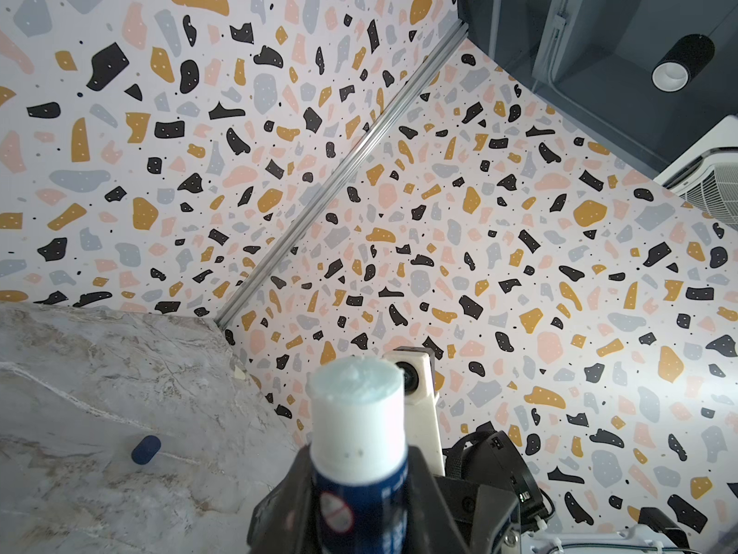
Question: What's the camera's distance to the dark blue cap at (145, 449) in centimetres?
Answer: 40 centimetres from the camera.

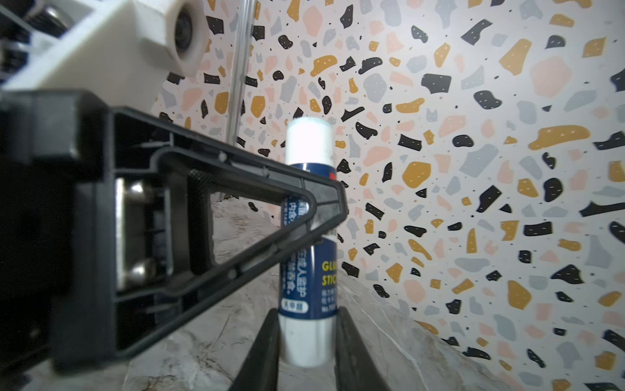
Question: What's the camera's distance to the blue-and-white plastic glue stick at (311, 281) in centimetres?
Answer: 8 centimetres from the camera.

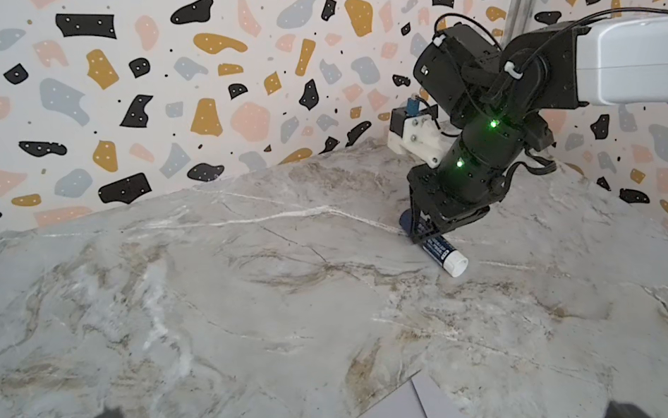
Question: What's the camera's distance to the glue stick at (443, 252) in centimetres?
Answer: 54 centimetres from the camera.

